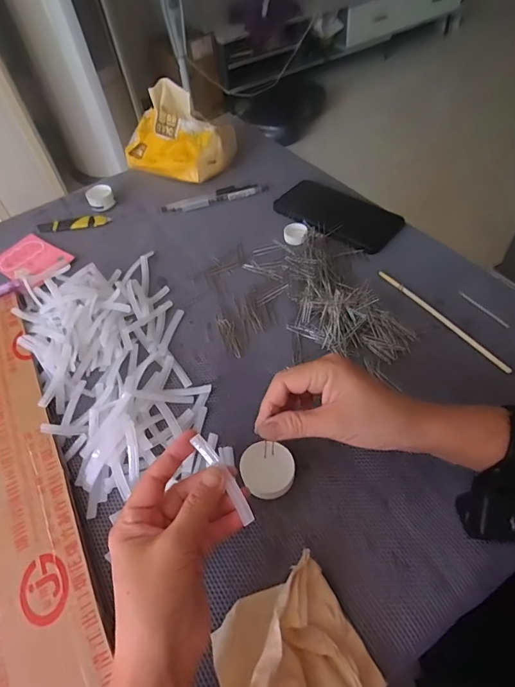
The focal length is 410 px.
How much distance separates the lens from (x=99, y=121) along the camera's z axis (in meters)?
1.820

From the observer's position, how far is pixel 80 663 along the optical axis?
267 millimetres

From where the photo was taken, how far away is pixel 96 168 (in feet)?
6.551

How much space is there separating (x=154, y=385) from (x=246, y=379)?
90 mm

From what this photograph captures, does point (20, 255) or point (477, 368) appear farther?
point (20, 255)

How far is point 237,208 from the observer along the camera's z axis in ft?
1.882

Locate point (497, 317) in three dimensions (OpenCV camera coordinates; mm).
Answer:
(251, -27, 429)

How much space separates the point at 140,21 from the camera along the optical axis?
85.37 inches

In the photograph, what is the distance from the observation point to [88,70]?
5.473ft

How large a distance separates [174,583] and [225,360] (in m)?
0.228

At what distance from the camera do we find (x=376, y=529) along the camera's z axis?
31.3 centimetres

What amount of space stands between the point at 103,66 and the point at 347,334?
1.854 metres

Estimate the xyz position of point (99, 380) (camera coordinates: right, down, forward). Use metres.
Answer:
(-0.158, 0.037, 0.409)

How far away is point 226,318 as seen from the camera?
1.485 feet

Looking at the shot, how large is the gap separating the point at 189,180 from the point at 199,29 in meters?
2.066

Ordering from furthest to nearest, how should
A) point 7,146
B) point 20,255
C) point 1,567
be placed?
point 7,146
point 20,255
point 1,567

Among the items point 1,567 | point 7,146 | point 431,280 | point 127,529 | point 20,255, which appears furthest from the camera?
point 7,146

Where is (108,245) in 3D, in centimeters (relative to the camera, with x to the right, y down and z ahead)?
(-20.0, -13.1, 55.1)

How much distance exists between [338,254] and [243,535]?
333 millimetres

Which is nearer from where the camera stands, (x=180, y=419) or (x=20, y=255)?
(x=180, y=419)

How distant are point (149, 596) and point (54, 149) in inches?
90.07

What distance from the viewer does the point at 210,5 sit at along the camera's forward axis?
2.044 metres

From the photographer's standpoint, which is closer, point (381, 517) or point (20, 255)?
point (381, 517)
